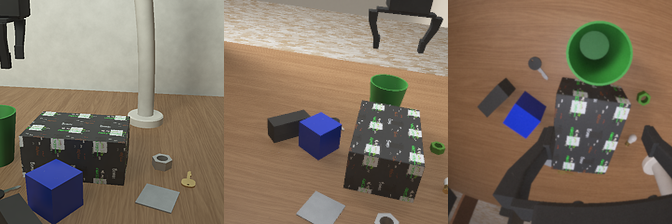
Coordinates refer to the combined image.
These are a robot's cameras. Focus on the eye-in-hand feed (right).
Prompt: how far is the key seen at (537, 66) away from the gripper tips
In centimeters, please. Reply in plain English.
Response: The key seen at (537, 66) sits 20.9cm from the gripper's fingertips.

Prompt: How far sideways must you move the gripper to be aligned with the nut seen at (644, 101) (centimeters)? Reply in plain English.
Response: Taken left-right from the claw, the nut seen at (644, 101) is located 11.6cm right.

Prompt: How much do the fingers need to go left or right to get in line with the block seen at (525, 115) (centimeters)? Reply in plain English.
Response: To be in line with the block seen at (525, 115), the fingertips should slide 11.7cm left.

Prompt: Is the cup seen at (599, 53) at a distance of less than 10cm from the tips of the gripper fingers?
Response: No.

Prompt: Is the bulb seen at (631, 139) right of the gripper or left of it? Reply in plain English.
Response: Horizontally, the bulb seen at (631, 139) is offset from the gripper to the right.

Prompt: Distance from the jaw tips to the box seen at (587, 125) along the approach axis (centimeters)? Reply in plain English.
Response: The remaining forward travel before the fingers are even with the box seen at (587, 125) is 10.6cm.

